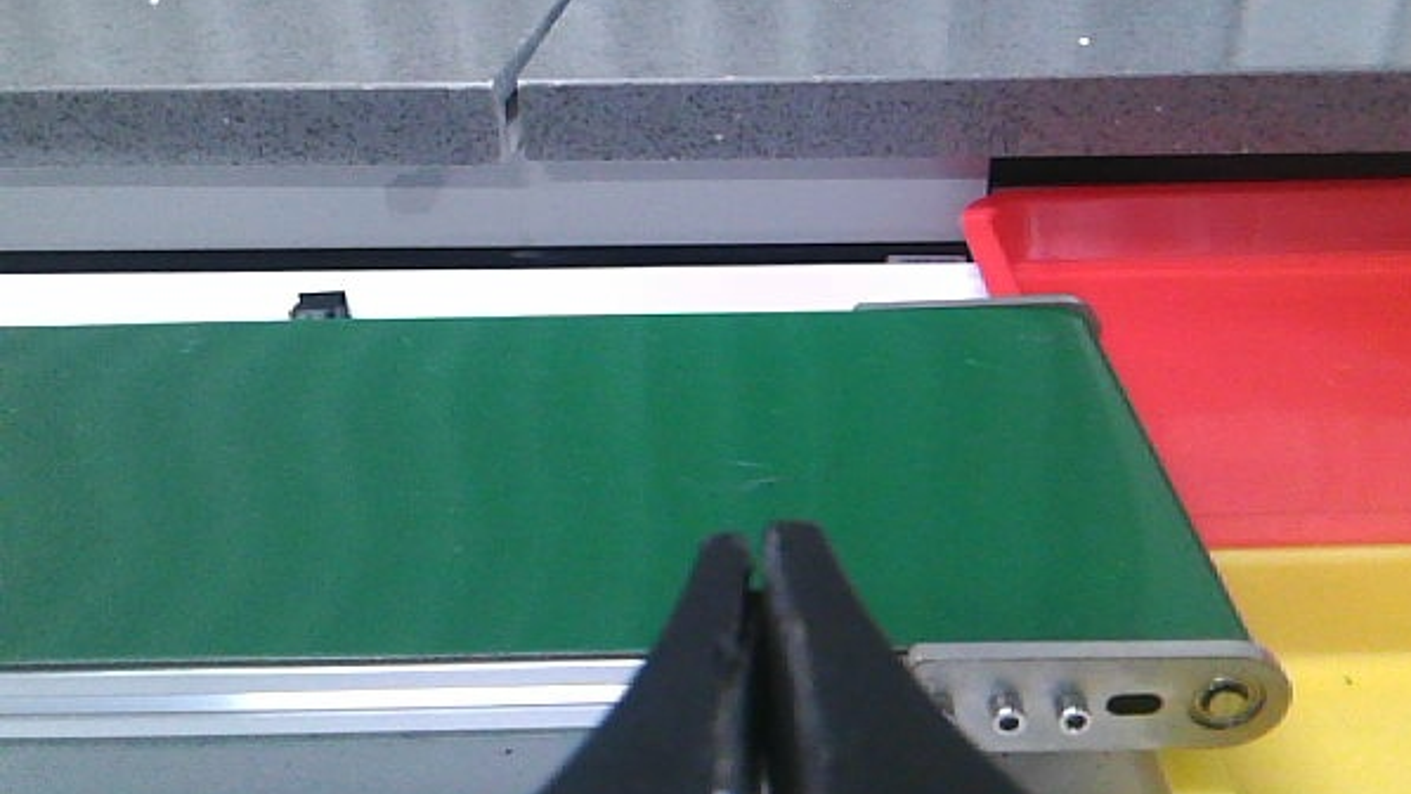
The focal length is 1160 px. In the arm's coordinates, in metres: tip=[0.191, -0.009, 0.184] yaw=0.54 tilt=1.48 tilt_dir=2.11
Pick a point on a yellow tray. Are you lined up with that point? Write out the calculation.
Yellow tray: pixel (1379, 792)
Going straight down, the gripper lands: below the picture
Offset right in the picture ≈ 0.154 m
Offset up in the picture ≈ 0.123 m
Picture right, in the arm's axes = (cos(yaw), sin(yaw)) = (cos(0.54), sin(0.54)) = (0.858, 0.514)
Picture up, in the arm's axes = (-sin(yaw), cos(yaw)) = (-0.514, 0.858)
Move = offset right · picture right + offset up · picture up = 0.154 · (0.858, 0.514) + 0.123 · (-0.514, 0.858) = (0.069, 0.185) m
Goal = tip + move = (0.191, -0.009) + (0.069, 0.185) = (0.260, 0.176) m
Distance to move = √(0.069² + 0.185²) = 0.197 m
Lined up (within 0.02 m)? 0.197 ≥ 0.02, so no
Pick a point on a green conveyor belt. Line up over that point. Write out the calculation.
Green conveyor belt: pixel (428, 485)
Going straight down, the gripper lands: below the picture
Offset right in the picture ≈ -0.088 m
Offset up in the picture ≈ 0.164 m
Picture right, in the arm's axes = (cos(yaw), sin(yaw)) = (cos(0.54), sin(0.54)) = (0.858, 0.514)
Picture up, in the arm's axes = (-sin(yaw), cos(yaw)) = (-0.514, 0.858)
Move = offset right · picture right + offset up · picture up = -0.088 · (0.858, 0.514) + 0.164 · (-0.514, 0.858) = (-0.160, 0.095) m
Goal = tip + move = (0.191, -0.009) + (-0.160, 0.095) = (0.031, 0.086) m
Distance to move = √((-0.160)² + 0.095²) = 0.186 m
Lined up already (within 0.02 m)? 0.186 ≥ 0.02, so no
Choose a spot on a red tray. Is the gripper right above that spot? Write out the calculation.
Red tray: pixel (1310, 332)
Going straight down, the gripper lands: below the picture
Offset right in the picture ≈ 0.232 m
Offset up in the picture ≈ 0.353 m
Picture right, in the arm's axes = (cos(yaw), sin(yaw)) = (cos(0.54), sin(0.54)) = (0.858, 0.514)
Picture up, in the arm's axes = (-sin(yaw), cos(yaw)) = (-0.514, 0.858)
Move = offset right · picture right + offset up · picture up = 0.232 · (0.858, 0.514) + 0.353 · (-0.514, 0.858) = (0.018, 0.422) m
Goal = tip + move = (0.191, -0.009) + (0.018, 0.422) = (0.209, 0.413) m
Distance to move = √(0.018² + 0.422²) = 0.422 m
Lined up (within 0.02 m)? 0.422 ≥ 0.02, so no
